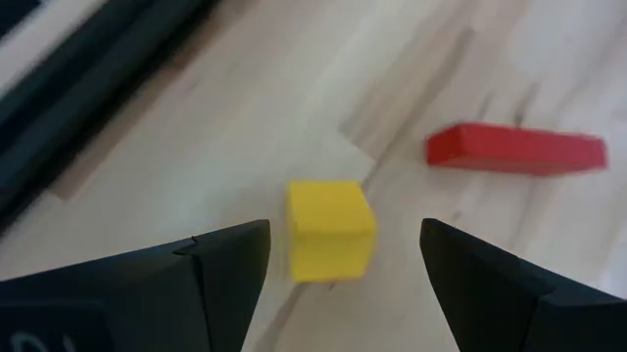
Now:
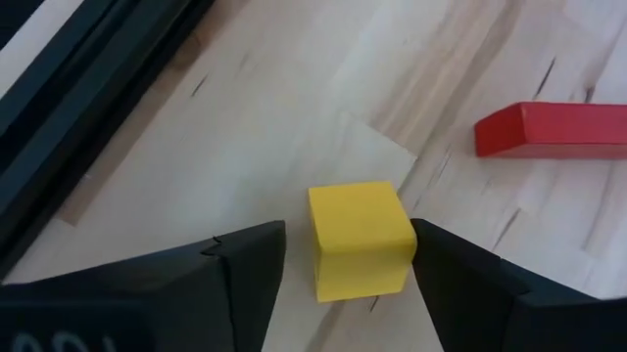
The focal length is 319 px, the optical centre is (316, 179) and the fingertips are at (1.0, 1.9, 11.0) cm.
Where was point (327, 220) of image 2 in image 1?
[305, 210]
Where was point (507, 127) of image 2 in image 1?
[453, 142]
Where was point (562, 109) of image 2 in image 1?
[497, 130]
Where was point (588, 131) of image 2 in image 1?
[514, 148]
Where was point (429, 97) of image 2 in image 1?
[388, 115]
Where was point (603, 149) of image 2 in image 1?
[527, 163]
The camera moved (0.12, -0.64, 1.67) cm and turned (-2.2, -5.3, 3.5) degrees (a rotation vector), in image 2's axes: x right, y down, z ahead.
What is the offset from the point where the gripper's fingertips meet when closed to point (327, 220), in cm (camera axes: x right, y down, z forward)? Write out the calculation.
In image 1: (305, 210)
Lens distortion: small
Corrected for the turn = (305, 210) rotated by (2.2, 5.3, -3.5) degrees = (336, 197)
Shift in y = 197 − 220 = -23 px
Pixels from centre = 197 − 179 = 18 px
Depth = (focal length × move down − pixels from centre × move ahead) / shift = (319 × (-0.64) − 18 × 1.67) / (-23) = (-204.16 − 30.06) / (-23) = -234.22 / (-23) = 10.2 cm
Right of the camera = (x − centre x) × depth / focal length = (327 − 316) × 10.2 / 319 = 0.4 cm
Down from the camera = (y − centre y) × depth / focal length = (220 − 179) × 10.2 / 319 = 1.3 cm
From the fingertips = (right, down, depth) − fingertips = (0.4, 1.3, 10.2) − (1.0, 1.9, 11.0) = (-0.6, -0.6, -0.8) cm
Would closing now pinch that exact spot? yes
